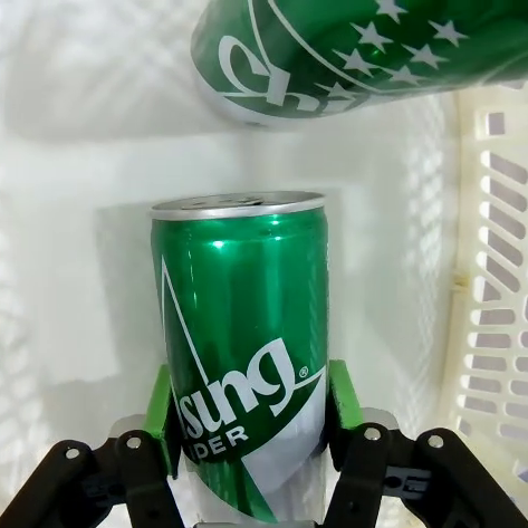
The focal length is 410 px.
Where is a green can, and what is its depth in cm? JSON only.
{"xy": [239, 314], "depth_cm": 9.8}
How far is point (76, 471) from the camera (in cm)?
8.8
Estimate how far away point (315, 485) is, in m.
0.122
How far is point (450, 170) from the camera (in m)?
0.167
